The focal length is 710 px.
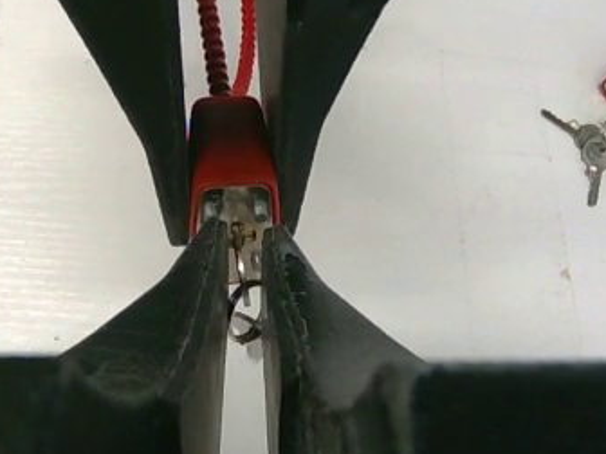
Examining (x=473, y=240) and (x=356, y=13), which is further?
(x=473, y=240)

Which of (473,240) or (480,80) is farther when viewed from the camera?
(480,80)

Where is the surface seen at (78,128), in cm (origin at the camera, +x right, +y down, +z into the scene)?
(-8.5, -3.7, 26.1)

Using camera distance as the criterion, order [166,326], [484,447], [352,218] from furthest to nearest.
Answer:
[352,218] → [166,326] → [484,447]

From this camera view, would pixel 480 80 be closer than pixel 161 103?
No

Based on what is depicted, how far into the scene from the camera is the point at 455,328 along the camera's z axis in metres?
0.282

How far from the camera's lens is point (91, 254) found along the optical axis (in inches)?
9.82

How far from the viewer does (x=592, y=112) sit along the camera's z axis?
333mm

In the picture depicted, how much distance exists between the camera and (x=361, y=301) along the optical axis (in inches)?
10.79

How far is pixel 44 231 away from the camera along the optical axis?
24.7cm

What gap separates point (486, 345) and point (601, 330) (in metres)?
0.053

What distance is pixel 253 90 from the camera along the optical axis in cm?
28.5

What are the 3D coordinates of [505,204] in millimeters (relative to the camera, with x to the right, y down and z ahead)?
(85, -10, 305)

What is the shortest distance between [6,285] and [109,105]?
0.078m

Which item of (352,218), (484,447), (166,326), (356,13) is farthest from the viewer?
(352,218)

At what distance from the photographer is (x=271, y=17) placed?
13.5 centimetres

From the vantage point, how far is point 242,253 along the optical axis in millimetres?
153

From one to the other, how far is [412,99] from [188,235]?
6.62 inches

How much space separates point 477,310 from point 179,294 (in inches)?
8.05

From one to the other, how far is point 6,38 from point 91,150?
57 mm

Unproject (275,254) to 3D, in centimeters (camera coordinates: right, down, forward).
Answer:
(-0.5, 0.5, 12.4)

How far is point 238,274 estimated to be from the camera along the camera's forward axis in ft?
0.500
